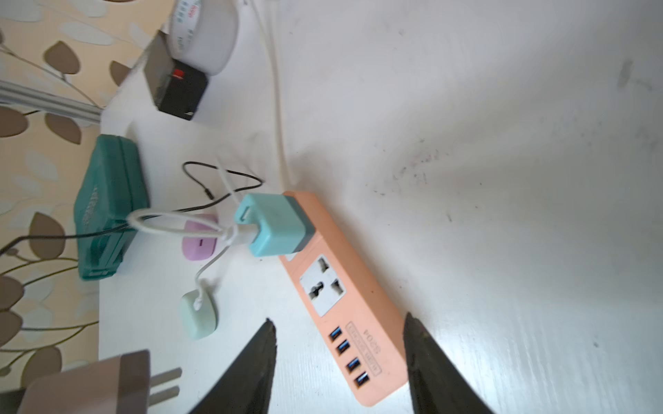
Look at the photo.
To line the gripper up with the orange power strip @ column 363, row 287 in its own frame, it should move 18 millimetres right and 38 millimetres down.
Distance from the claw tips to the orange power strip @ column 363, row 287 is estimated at 76 millimetres.
